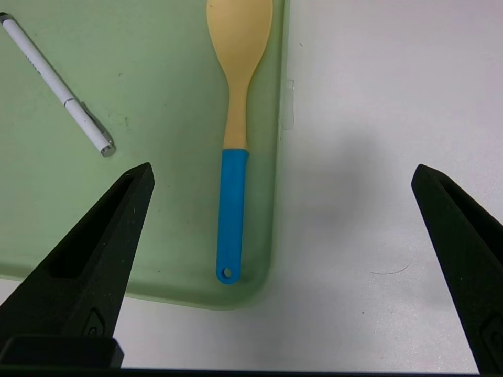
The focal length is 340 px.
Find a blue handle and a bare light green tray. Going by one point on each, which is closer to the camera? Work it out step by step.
Blue handle: pixel (234, 156), depth ≈ 19.8 cm
Bare light green tray: pixel (12, 173), depth ≈ 25.0 cm
Depths: 19.8 < 25.0
Closer: blue handle
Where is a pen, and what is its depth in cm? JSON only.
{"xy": [99, 137], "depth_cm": 22.5}
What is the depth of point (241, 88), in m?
0.205
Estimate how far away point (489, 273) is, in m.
0.081
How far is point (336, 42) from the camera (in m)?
0.205
